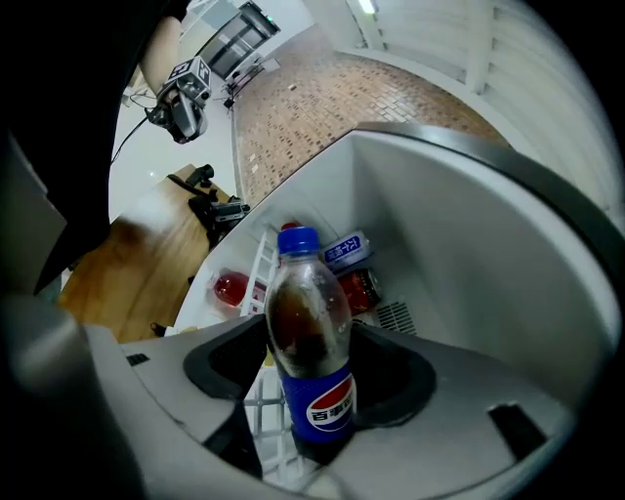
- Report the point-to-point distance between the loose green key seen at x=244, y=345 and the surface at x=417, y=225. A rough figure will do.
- I can't tell, because I don't see any loose green key.
